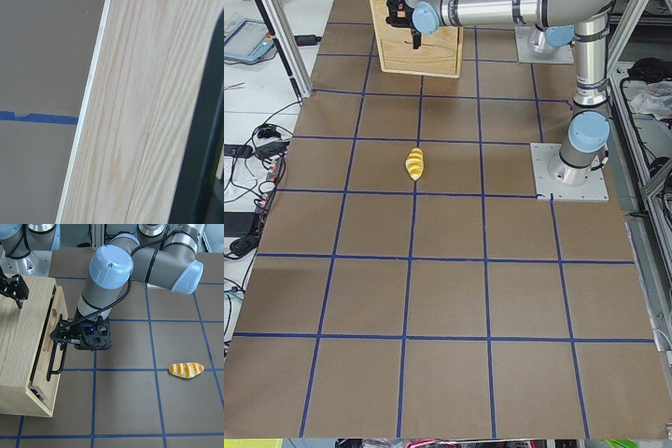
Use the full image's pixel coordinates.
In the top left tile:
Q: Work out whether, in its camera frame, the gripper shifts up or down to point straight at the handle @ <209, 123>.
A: Up.
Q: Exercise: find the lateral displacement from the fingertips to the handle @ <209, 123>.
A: 42 mm to the right.
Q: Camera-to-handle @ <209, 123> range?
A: About 123 mm.
